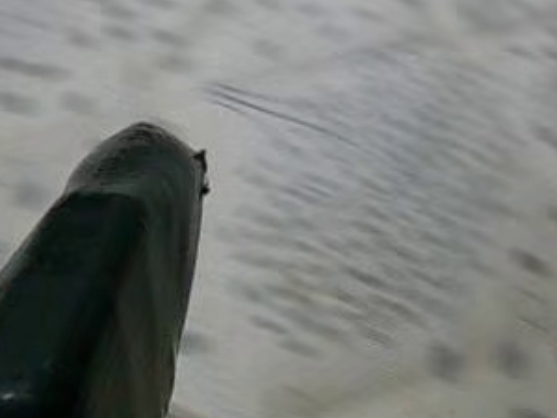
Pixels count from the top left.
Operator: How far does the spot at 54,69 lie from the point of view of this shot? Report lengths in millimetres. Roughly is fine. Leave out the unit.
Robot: 221
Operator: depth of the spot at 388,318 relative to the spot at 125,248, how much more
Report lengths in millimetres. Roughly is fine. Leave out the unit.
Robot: 103
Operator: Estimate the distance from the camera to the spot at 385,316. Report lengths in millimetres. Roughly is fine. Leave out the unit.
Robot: 174
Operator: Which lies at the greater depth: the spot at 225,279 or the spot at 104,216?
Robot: spot at 225,279
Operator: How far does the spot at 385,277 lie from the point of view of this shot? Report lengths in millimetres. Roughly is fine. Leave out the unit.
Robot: 179
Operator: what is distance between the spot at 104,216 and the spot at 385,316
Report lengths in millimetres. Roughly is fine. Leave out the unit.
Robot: 111
